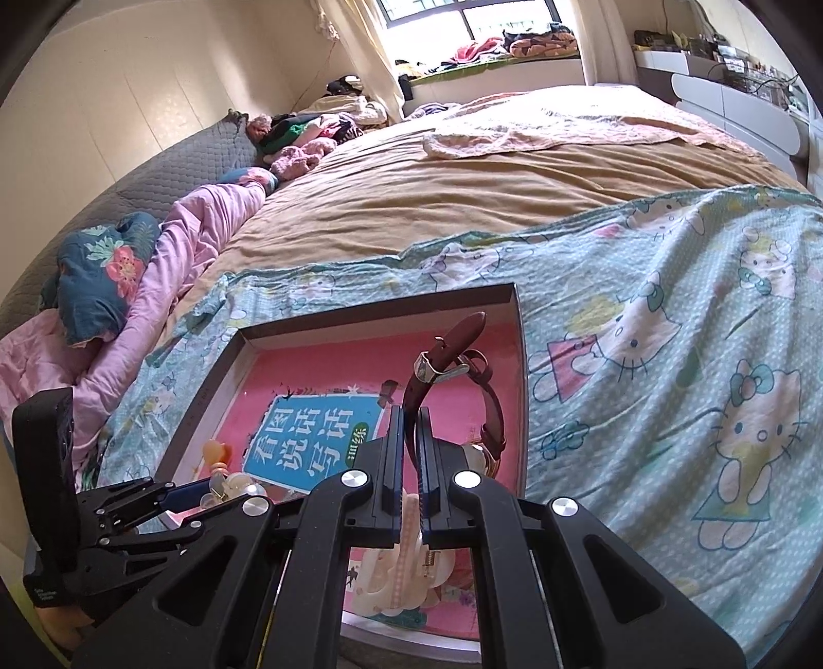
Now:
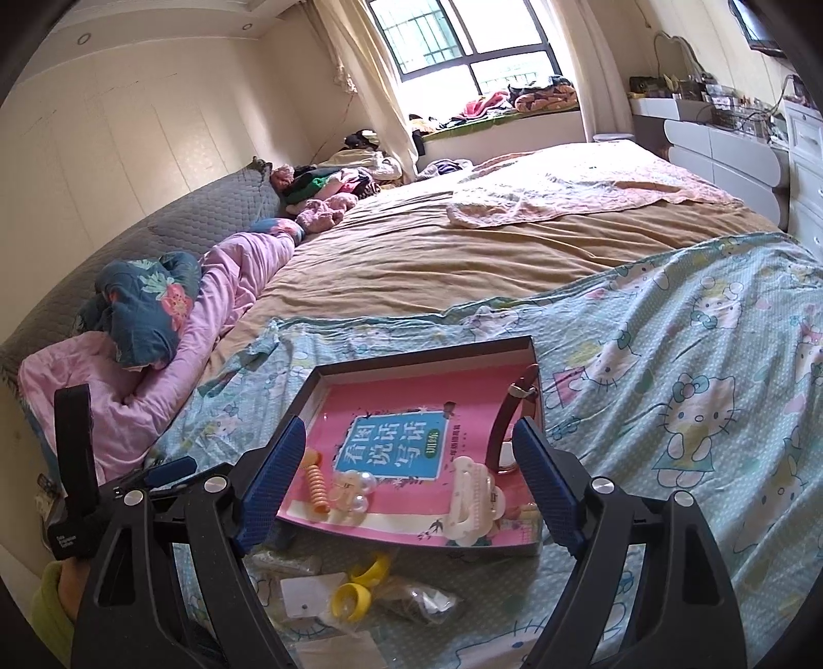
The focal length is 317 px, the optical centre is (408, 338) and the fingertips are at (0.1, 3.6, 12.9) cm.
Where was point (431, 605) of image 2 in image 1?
out of view
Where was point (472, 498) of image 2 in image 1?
[394, 557]
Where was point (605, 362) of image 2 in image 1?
[629, 330]
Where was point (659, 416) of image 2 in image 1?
[711, 431]
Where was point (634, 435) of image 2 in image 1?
[675, 462]
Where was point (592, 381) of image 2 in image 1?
[610, 361]
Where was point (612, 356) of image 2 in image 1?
[641, 322]
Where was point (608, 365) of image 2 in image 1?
[634, 336]
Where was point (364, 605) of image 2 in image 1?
out of view
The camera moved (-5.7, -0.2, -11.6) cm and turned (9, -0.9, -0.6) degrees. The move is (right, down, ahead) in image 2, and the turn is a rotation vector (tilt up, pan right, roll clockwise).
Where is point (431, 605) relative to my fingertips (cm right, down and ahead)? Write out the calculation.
In image 1: out of view, so can't triangulate
Depth ≈ 15.9 cm
Right of the camera ≈ 1.6 cm
Down from the camera ≈ 18.3 cm
From the fingertips = (right, down, depth) − fingertips = (1.6, 18.3, 15.9) − (0.1, 3.6, 12.9) = (1.5, 14.7, 3.0) cm
If I closed now, would that point be between the fingertips? no
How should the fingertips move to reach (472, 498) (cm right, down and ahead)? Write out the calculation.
In image 1: (394, 557)
Lens distortion: too large to triangulate
Depth ≈ 22.3 cm
Right of the camera ≈ 5.1 cm
Down from the camera ≈ 12.6 cm
From the fingertips = (right, down, depth) − fingertips = (5.1, 12.6, 22.3) − (0.1, 3.6, 12.9) = (5.0, 9.0, 9.4) cm
If I closed now, would that point be between the fingertips? no
